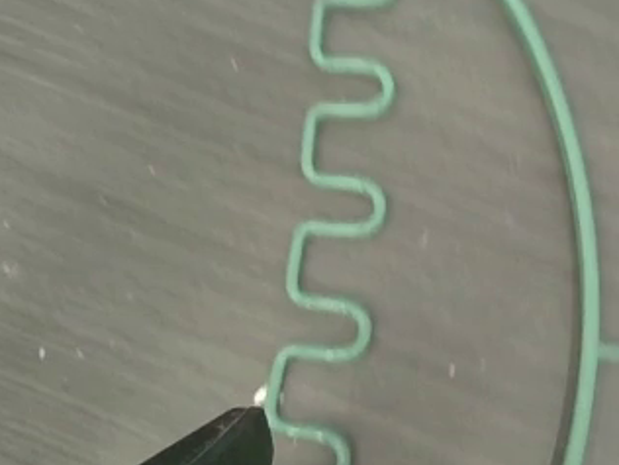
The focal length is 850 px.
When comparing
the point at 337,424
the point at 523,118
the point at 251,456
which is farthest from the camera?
the point at 523,118

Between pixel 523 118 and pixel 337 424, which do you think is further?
pixel 523 118

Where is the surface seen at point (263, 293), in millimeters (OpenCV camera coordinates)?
(-16, 23, 324)

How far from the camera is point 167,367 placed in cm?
31.9

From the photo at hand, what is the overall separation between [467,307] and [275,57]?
0.408ft

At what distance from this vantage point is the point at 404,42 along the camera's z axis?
0.35 m

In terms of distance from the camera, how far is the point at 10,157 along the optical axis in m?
0.35

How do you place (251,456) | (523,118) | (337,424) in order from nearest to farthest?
(251,456) → (337,424) → (523,118)

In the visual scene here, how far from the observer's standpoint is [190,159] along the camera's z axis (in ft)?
1.12

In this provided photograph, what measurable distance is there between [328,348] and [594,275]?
10.4 centimetres

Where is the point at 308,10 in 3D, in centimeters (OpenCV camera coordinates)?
(0.2, -8.8, 35.6)

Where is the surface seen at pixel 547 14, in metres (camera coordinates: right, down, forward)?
(0.098, -0.089, 0.346)

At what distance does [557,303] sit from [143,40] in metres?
0.19

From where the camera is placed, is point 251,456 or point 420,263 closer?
point 251,456

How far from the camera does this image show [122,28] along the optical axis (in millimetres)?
360

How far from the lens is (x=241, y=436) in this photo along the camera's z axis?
0.14 metres

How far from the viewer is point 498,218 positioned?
0.32 meters

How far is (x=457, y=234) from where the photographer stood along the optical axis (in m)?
0.32

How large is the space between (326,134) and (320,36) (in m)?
0.04

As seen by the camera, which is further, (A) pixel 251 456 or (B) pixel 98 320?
(B) pixel 98 320

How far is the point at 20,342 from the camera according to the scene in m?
0.33

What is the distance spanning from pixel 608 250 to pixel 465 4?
0.381 ft

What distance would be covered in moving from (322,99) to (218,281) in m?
0.08
